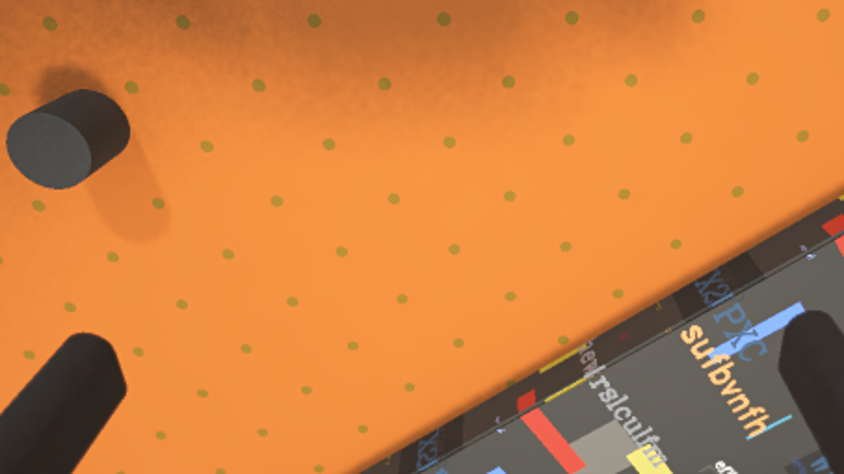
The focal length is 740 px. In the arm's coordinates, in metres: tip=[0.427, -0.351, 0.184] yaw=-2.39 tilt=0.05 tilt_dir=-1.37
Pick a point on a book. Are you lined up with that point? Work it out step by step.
Book: at (634, 460)
Where the gripper would land: (466, 135)
Offset right in the picture: about 0.049 m
Offset up in the picture: about -0.104 m
Picture right, in the arm's axes = (cos(yaw), sin(yaw)) = (cos(-2.39), sin(-2.39)) = (-0.731, -0.683)
Picture up, in the arm's axes = (-sin(yaw), cos(yaw)) = (0.683, -0.731)
Move = offset right * picture right + offset up * picture up = 0.049 * (-0.731, -0.683) + (-0.104) * (0.683, -0.731) = (-0.107, 0.043) m
Goal = tip + move = (0.427, -0.351) + (-0.107, 0.043) = (0.320, -0.308) m
Length of the move = sqrt((-0.107)^2 + 0.043^2) = 0.115 m
Lined up (within 0.02 m)? 0.115 >= 0.02, so no
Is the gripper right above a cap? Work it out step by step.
Cap: at (67, 138)
Where the gripper would land: (466, 135)
Offset right in the picture: about -0.094 m
Offset up in the picture: about 0.010 m
Picture right, in the arm's axes = (cos(yaw), sin(yaw)) = (cos(-2.39), sin(-2.39)) = (-0.731, -0.683)
Picture up, in the arm's axes = (-sin(yaw), cos(yaw)) = (0.683, -0.731)
Move = offset right * picture right + offset up * picture up = -0.094 * (-0.731, -0.683) + 0.010 * (0.683, -0.731) = (0.076, 0.057) m
Goal = tip + move = (0.427, -0.351) + (0.076, 0.057) = (0.503, -0.294) m
Length of the move = sqrt(0.076^2 + 0.057^2) = 0.095 m
Lined up (within 0.02 m)? 0.095 >= 0.02, so no
